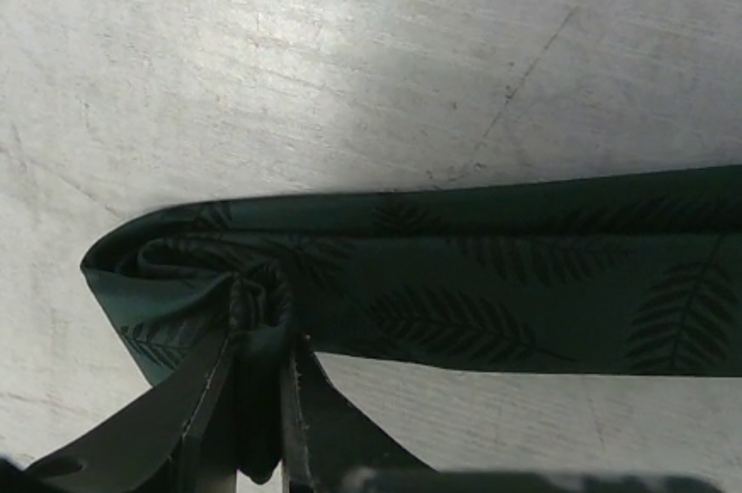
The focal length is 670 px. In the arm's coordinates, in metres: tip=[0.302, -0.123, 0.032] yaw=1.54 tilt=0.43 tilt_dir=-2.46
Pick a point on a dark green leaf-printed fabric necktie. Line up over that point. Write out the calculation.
Dark green leaf-printed fabric necktie: at (681, 271)
Going straight down, the gripper lands at: (286, 294)
Offset right in the picture: about 0.079 m
Offset up in the picture: about 0.028 m
Picture right, in the arm's axes = (cos(yaw), sin(yaw)) = (cos(1.54), sin(1.54)) = (0.031, 1.000)
Picture up, in the arm's axes = (-sin(yaw), cos(yaw)) = (-1.000, 0.031)
Move = offset right * picture right + offset up * picture up = 0.079 * (0.031, 1.000) + 0.028 * (-1.000, 0.031) = (-0.026, 0.080) m
Target = tip + move = (0.302, -0.123) + (-0.026, 0.080) = (0.276, -0.043) m
Distance to move = sqrt((-0.026)^2 + 0.080^2) = 0.084 m
Already lined up (within 0.02 m)? 0.084 >= 0.02, so no
